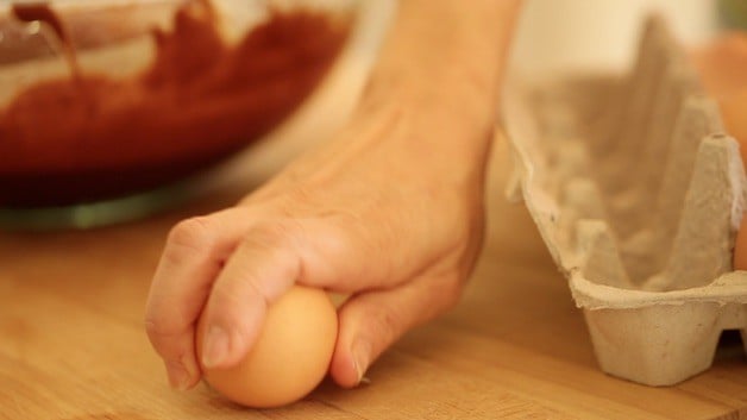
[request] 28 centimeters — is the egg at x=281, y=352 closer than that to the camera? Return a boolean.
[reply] False
